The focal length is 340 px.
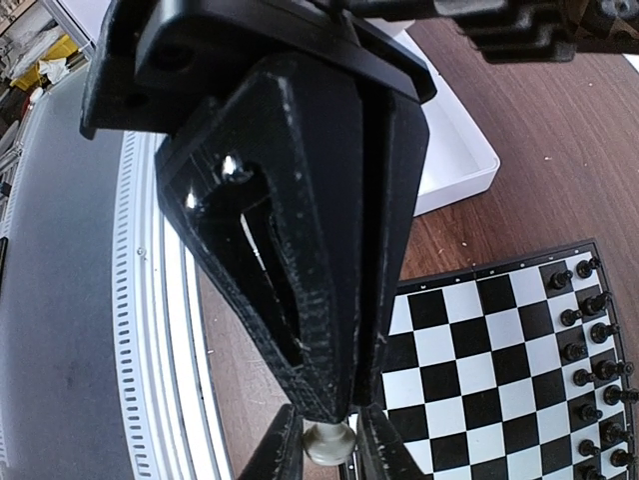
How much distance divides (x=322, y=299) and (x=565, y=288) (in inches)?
11.55

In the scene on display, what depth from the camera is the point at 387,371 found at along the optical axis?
0.265 m

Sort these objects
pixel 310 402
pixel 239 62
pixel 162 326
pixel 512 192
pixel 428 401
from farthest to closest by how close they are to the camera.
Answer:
1. pixel 162 326
2. pixel 512 192
3. pixel 428 401
4. pixel 310 402
5. pixel 239 62

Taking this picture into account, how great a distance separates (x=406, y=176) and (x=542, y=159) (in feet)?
1.108

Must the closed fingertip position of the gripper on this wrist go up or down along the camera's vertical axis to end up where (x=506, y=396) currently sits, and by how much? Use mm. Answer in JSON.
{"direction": "down", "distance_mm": 78}

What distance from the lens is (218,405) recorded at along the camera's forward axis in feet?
0.966

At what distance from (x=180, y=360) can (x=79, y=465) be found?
232 mm

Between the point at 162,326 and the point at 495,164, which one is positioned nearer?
the point at 495,164

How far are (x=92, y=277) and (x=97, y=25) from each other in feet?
2.131

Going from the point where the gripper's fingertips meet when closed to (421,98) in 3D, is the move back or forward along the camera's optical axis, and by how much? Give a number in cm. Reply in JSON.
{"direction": "forward", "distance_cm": 1.8}

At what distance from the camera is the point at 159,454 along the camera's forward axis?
280mm

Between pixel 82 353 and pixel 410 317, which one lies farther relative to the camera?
pixel 82 353

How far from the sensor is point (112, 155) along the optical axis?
0.457 m

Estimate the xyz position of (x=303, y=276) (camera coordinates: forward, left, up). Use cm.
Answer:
(6.5, 0.4, -0.8)

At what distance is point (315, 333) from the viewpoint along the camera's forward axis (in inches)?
2.71

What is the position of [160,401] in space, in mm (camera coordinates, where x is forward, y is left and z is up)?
(303, 175, -174)

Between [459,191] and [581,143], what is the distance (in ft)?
0.635

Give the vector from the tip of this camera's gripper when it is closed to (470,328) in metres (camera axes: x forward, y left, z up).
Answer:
(0.171, -0.123, -0.023)

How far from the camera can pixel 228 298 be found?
0.288 feet

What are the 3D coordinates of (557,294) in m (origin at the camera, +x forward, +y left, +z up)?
(0.255, -0.211, -0.052)

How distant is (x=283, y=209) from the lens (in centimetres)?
6.1

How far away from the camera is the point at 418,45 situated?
41.6 cm

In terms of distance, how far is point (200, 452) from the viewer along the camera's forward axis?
10.94 inches

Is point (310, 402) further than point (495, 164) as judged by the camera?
No

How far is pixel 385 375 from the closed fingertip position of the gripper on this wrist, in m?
0.188

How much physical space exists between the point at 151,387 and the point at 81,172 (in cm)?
38.2

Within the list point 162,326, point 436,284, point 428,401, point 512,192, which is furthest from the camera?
point 162,326
